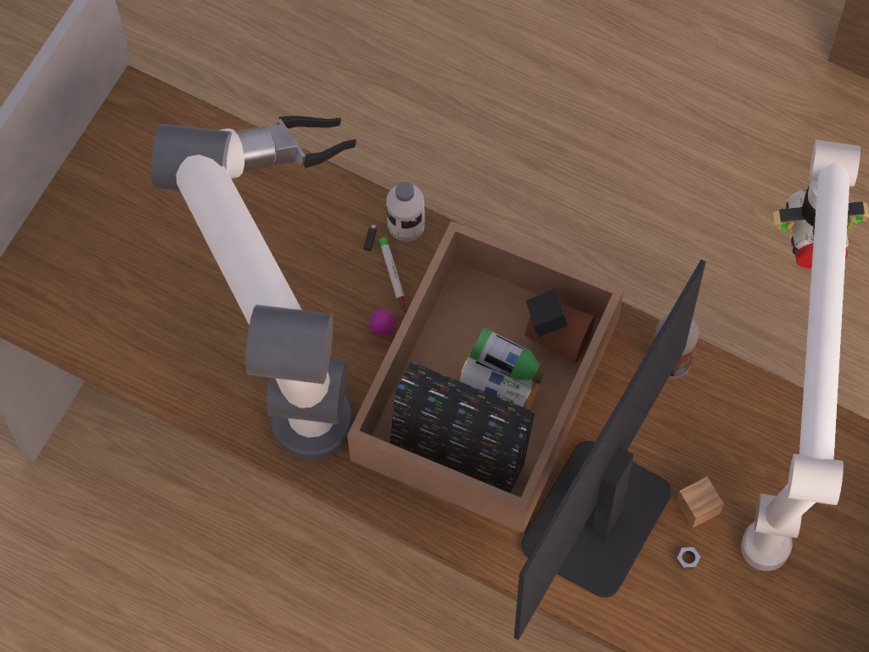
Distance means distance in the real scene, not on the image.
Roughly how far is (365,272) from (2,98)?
127.7 cm

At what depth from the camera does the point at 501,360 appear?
363.2 centimetres

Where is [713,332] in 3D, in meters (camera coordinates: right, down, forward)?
(0.548, 0.013, 4.539)

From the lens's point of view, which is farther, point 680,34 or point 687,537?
point 680,34

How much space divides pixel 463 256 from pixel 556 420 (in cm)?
35.9

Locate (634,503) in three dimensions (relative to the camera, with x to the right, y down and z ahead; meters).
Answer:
(0.315, 0.281, 3.646)

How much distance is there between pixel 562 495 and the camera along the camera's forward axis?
365.2 cm

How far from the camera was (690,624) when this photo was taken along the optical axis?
11.744 feet

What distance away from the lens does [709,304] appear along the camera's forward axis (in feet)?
14.969

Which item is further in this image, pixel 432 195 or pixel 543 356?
pixel 432 195

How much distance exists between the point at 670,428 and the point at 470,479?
1.203 feet

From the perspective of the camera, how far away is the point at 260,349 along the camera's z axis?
3.238 meters

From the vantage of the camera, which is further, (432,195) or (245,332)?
(432,195)

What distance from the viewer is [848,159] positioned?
3294mm

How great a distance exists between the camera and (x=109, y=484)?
442.9cm

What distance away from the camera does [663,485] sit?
365.7cm

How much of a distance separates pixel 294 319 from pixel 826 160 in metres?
0.790
